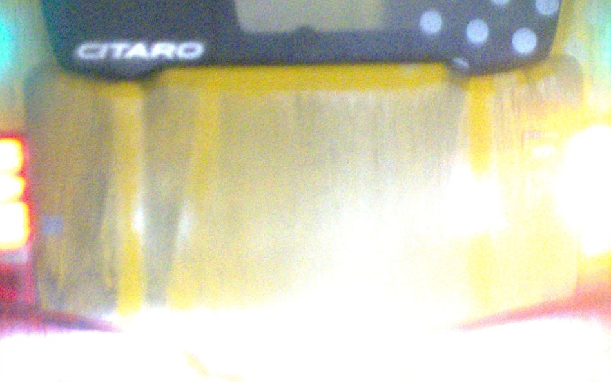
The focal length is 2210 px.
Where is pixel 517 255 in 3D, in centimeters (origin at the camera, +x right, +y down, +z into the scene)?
(78, 24, 815)

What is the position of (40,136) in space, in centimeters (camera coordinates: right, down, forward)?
(-97, -20, 810)

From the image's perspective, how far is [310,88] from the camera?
8.10 meters

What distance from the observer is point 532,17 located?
8.13m

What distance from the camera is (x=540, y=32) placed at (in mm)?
8126

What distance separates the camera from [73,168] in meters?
8.09

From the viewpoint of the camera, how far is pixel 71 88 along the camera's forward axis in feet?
26.5

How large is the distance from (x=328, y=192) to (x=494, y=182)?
618mm

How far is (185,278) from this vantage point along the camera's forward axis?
26.6ft

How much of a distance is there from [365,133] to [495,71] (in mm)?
546

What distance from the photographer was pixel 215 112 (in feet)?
26.5

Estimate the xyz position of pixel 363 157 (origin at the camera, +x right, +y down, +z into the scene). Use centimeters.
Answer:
(21, -12, 812)

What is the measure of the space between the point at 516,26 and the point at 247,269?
1331mm

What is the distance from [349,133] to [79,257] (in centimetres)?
109

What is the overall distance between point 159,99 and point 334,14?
0.71 metres

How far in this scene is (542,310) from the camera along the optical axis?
8189 mm

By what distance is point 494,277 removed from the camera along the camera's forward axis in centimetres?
815

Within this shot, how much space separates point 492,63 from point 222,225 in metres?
1.16
